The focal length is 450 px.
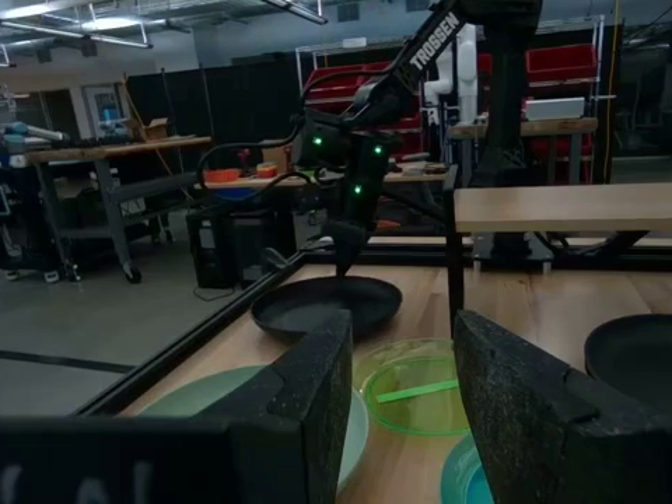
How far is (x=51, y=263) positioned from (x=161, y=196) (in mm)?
988

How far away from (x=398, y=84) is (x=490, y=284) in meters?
0.317

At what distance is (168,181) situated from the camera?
3655 millimetres

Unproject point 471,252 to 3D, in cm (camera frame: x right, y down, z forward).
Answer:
(23.9, 0.1, 78.3)

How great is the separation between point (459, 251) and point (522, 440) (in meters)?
0.412

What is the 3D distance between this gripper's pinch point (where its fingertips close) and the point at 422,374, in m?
0.371

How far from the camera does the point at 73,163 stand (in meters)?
3.694

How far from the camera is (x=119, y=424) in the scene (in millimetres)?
36

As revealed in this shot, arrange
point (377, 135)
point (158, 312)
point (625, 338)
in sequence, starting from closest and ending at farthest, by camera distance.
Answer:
point (625, 338) → point (377, 135) → point (158, 312)

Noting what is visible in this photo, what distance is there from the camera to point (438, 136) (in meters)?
3.104

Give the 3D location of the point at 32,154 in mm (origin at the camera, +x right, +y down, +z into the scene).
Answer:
(-2180, -702, 3429)

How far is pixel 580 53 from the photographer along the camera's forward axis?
3432 millimetres

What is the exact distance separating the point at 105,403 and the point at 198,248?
290.1 centimetres

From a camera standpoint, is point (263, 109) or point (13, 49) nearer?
point (263, 109)

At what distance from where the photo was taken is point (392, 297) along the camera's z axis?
0.629 m

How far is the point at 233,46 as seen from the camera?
498.5cm

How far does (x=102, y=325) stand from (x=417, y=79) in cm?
273.1

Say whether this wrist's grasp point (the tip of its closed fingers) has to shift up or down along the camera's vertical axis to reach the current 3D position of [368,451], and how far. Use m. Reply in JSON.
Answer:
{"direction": "down", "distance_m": 0.140}

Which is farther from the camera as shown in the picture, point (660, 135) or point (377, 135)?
point (660, 135)

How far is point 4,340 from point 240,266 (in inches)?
54.76

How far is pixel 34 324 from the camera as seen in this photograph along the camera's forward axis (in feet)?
9.557

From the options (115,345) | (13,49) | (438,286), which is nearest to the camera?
(438,286)

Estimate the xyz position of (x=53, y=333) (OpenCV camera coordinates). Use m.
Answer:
(-1.623, 0.475, 2.726)

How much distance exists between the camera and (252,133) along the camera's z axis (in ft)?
13.722

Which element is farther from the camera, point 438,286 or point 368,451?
point 438,286

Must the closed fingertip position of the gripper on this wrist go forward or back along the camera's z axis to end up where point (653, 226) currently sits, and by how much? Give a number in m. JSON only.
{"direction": "forward", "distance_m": 0.295}

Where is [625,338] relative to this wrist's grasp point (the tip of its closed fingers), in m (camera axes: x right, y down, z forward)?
(0.260, 0.063, 0.304)
